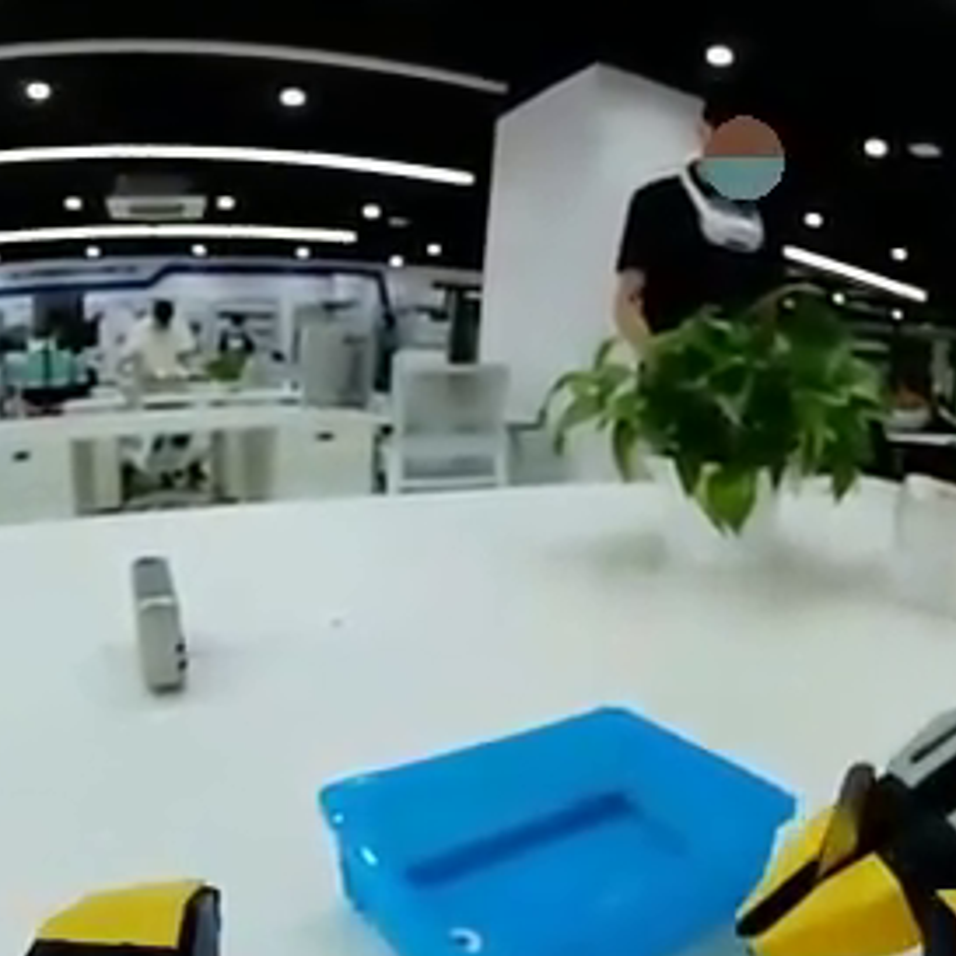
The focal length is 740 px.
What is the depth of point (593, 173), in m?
2.98
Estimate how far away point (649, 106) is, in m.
2.99
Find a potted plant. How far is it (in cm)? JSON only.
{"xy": [754, 400], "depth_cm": 74.2}
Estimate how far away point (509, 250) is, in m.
3.62
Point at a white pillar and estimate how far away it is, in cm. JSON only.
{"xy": [590, 138], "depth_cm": 298.1}
